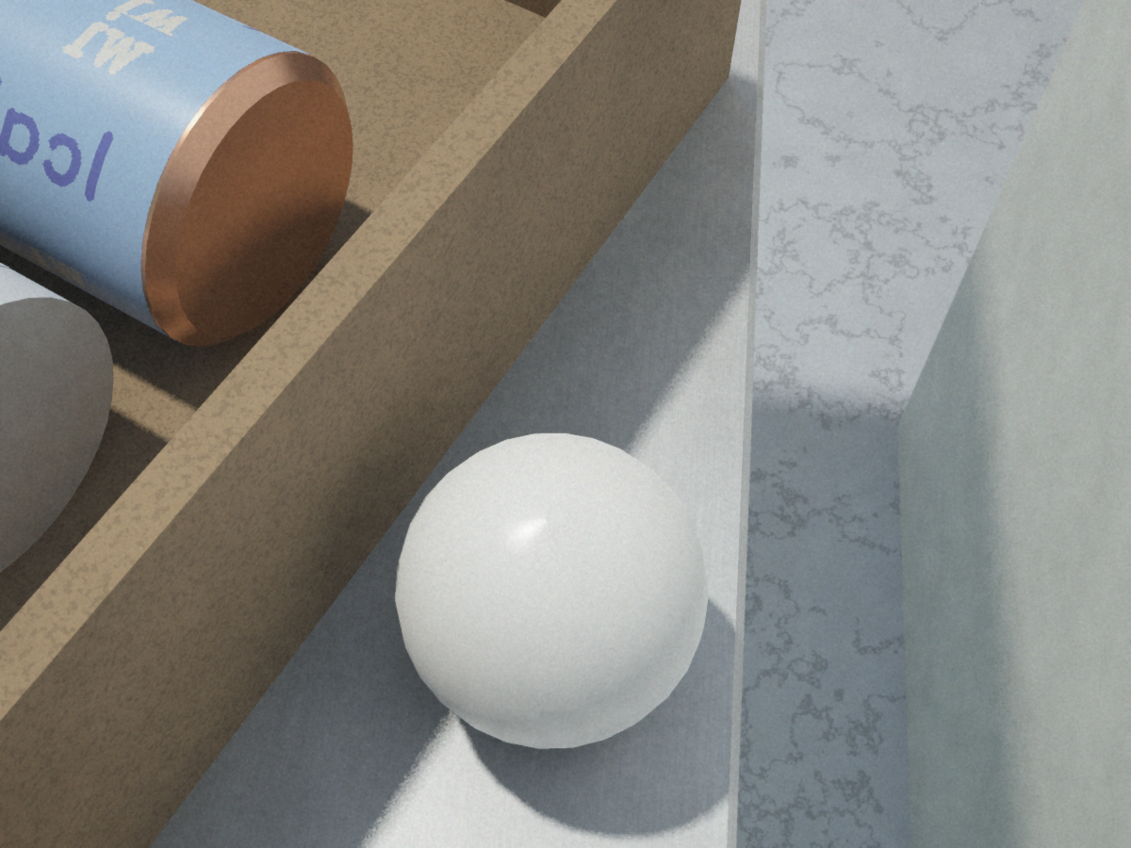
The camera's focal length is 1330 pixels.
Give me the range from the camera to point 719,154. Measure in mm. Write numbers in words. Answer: three hundred thirty-eight millimetres
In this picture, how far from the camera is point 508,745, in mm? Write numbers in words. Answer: two hundred fifty-six millimetres
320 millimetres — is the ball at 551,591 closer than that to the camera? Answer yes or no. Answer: yes
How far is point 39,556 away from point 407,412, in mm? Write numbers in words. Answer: eighty-three millimetres
